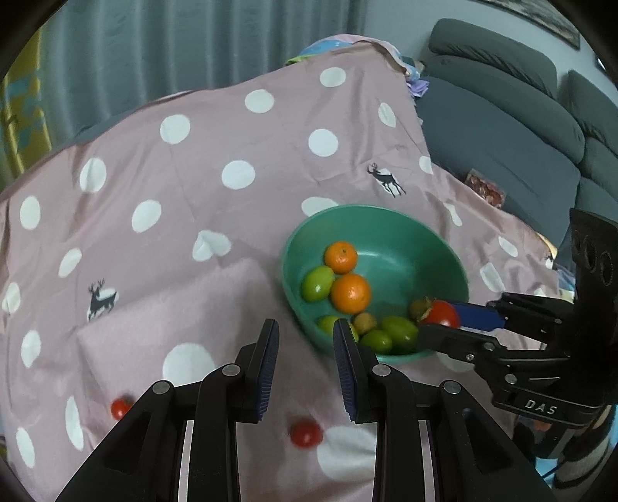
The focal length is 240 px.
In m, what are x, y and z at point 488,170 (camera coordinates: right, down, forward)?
(0.492, -0.253, 0.472)

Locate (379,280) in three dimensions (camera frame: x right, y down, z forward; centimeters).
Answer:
(9.9, 2.3, 31.2)

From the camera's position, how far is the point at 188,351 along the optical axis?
0.751 ft

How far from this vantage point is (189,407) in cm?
6.2

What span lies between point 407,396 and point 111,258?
445 mm

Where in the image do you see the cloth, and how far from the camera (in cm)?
(232, 128), 43.2 cm

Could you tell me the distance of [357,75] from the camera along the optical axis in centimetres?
43.7

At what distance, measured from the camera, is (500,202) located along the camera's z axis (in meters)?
0.447

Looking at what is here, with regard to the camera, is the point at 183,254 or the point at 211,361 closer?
the point at 211,361

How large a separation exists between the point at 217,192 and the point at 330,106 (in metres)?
0.326

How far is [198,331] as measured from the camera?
9.59 inches

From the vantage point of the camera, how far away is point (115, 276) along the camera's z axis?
0.936 feet

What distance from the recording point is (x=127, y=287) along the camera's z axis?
0.903 ft

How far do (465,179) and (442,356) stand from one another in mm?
500

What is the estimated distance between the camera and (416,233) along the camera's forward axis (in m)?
0.288

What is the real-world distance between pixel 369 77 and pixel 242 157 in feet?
1.223

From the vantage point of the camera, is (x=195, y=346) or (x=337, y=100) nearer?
(x=195, y=346)

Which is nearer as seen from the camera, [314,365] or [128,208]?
[314,365]
